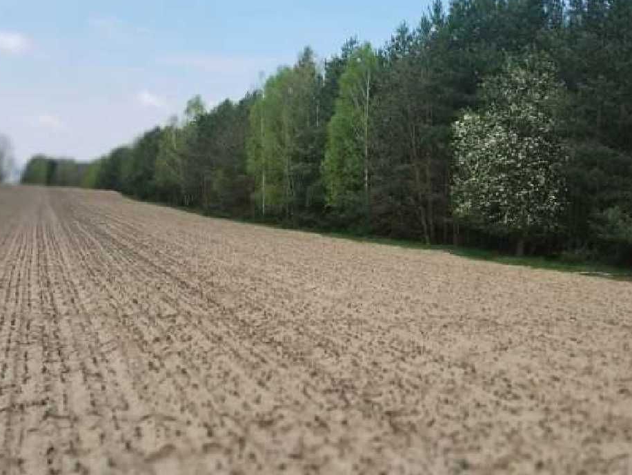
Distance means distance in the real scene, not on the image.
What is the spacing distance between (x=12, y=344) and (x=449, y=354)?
23.5ft

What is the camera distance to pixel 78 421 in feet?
24.0

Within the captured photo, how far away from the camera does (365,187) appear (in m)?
37.9

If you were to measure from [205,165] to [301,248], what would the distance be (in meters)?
46.3

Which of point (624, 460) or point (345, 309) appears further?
point (345, 309)

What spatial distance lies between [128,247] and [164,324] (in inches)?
599

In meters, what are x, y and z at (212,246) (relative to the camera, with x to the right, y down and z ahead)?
(-4.40, 0.35, 27.56)

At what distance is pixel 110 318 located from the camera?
1253cm

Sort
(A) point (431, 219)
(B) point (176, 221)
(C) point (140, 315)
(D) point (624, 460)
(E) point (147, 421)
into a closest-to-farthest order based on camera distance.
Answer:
(D) point (624, 460)
(E) point (147, 421)
(C) point (140, 315)
(A) point (431, 219)
(B) point (176, 221)

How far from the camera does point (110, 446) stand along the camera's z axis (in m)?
6.56

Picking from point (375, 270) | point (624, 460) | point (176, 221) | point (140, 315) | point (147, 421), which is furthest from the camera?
point (176, 221)

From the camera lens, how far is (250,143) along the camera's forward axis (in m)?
57.0

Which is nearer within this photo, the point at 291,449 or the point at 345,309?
the point at 291,449

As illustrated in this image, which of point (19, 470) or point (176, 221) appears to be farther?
point (176, 221)

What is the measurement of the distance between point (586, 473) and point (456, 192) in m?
23.7

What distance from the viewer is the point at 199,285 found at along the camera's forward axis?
16.5 meters

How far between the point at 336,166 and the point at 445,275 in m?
23.0

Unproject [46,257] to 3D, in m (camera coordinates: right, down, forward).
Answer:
(-9.45, 0.66, 23.05)

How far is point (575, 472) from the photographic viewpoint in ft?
18.2

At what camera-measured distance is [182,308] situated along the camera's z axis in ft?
43.8

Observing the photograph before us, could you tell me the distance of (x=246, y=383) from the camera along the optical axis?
830 cm

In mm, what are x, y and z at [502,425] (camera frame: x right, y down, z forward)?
(1963, 1973, 6611)

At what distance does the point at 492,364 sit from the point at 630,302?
6.70m
